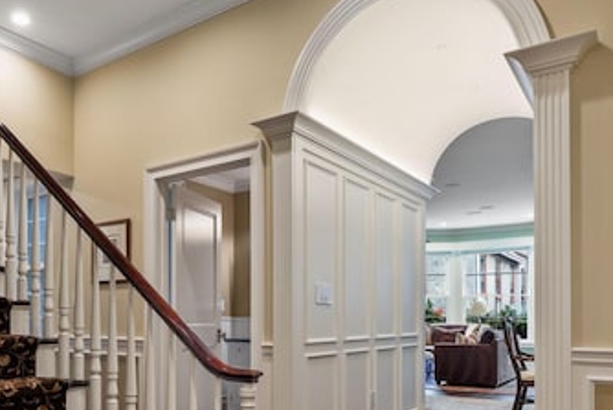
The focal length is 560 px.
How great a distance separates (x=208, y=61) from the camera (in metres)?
3.99

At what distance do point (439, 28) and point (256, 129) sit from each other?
1.30 m

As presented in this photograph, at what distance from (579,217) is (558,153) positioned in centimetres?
30

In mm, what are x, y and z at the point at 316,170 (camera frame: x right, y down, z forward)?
(39, -210, 3692)

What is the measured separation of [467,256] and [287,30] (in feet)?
35.0

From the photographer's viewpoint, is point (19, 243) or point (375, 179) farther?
point (375, 179)

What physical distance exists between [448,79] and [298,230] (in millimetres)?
1905

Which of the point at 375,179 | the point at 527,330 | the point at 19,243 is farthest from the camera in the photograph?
the point at 527,330

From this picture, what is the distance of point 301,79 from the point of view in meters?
3.53

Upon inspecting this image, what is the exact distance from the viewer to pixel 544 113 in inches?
111

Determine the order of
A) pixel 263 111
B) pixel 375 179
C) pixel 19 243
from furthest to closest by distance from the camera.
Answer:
pixel 375 179
pixel 263 111
pixel 19 243

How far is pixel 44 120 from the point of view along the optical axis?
443 centimetres

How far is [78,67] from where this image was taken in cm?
466

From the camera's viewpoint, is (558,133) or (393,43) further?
(393,43)

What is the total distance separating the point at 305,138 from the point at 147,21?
161 cm

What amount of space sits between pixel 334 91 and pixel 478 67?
1.24 meters

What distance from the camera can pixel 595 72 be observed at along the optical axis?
277 cm

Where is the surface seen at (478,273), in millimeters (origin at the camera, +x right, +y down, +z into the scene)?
(3710, 1576, 13314)

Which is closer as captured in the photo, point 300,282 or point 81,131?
point 300,282

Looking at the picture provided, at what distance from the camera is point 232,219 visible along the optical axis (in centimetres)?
654

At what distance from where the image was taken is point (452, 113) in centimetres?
511

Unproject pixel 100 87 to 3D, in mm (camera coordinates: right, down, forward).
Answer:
(-1708, -963, 4538)

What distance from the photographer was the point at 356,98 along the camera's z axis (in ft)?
13.3
